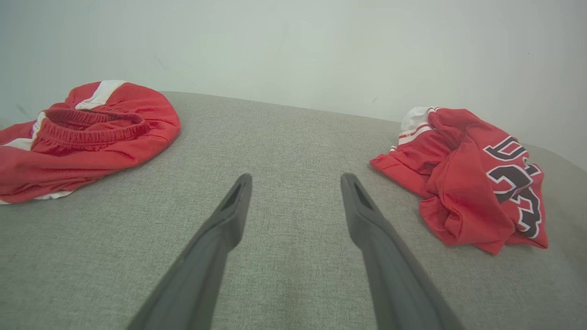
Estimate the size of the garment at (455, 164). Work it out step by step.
True size ≈ 20.6 cm
Endpoints: (408, 112), (527, 243)
Size in the image = √((527 − 408)² + (243 − 112)²) = 177 px
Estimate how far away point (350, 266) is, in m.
0.19
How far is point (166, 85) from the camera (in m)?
0.59
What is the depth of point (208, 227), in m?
0.08
